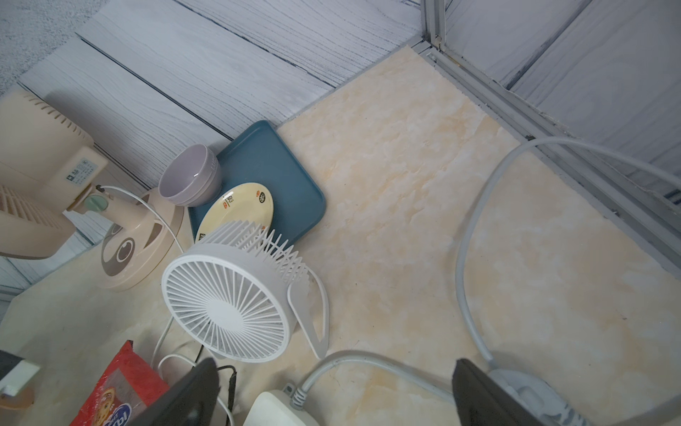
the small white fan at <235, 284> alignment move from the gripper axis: left 8.5 centimetres, down 4.3 centimetres
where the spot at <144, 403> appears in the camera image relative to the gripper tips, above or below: below
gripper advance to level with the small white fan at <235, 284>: 9.0 centimetres
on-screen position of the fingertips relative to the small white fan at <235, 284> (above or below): below
